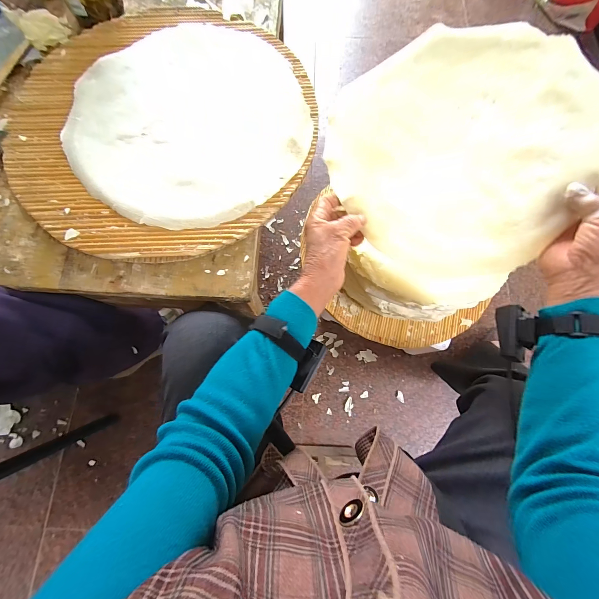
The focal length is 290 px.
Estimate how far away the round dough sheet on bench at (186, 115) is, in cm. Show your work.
Opposite edges: (60, 132), (313, 132)
True span ≈ 37.4 cm
Span in the image = 313 - 60 = 253 px
Depth = focal length · true span / span in the image = 290 · 37.4 / 253 = 42.9 cm
